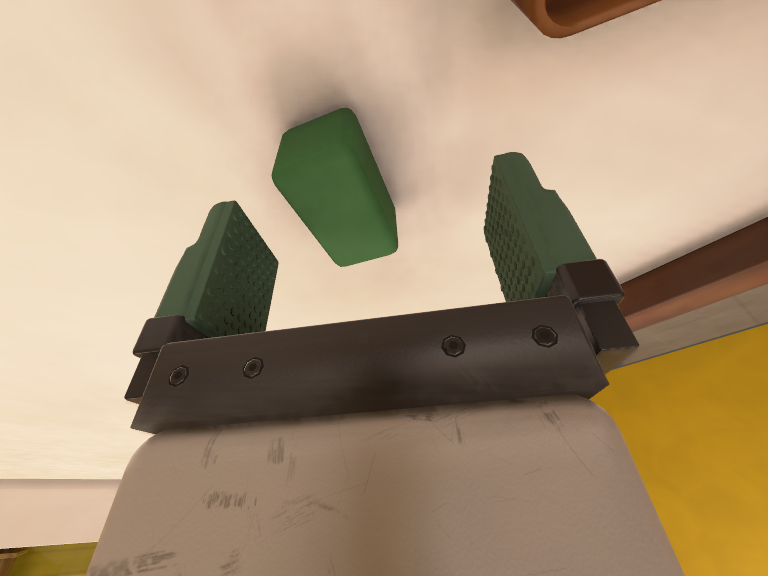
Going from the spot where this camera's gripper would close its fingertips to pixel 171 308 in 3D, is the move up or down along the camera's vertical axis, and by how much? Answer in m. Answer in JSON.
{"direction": "down", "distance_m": 0.035}

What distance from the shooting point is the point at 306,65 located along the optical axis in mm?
133

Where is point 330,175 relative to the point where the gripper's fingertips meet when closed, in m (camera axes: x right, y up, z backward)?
(-0.016, 0.018, -0.003)

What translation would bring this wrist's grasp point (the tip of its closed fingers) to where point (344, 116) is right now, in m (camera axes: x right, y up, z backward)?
(-0.011, 0.047, -0.010)

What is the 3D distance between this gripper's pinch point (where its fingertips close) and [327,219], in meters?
0.03

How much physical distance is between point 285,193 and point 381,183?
53 millimetres

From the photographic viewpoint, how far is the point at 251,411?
6.3 centimetres

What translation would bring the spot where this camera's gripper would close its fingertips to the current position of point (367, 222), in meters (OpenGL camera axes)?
(-0.002, 0.003, -0.026)

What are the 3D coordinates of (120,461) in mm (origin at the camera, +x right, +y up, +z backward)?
(-859, -565, -1017)

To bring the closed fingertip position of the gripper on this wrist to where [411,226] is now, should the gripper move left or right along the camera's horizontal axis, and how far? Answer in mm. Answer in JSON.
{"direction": "right", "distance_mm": 25}

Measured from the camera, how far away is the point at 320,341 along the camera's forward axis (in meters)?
0.07

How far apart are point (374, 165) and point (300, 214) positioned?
4.6cm

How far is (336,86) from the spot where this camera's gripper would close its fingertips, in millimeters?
64

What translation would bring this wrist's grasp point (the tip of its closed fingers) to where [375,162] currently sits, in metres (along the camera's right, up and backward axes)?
(0.002, 0.037, -0.036)

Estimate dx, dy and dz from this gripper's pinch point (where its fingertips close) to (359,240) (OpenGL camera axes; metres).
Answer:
(-0.007, -0.004, -0.036)

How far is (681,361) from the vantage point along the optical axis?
3.07 metres

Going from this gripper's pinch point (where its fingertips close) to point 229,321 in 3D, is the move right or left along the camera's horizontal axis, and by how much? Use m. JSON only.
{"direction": "left", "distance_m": 0.045}

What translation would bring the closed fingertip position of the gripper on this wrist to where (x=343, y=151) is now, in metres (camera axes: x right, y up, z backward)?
(-0.010, 0.026, 0.003)

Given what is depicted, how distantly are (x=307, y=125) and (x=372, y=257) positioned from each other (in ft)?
0.24

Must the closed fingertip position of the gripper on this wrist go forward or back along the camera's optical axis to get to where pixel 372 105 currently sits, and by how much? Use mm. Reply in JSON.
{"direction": "forward", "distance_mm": 19}
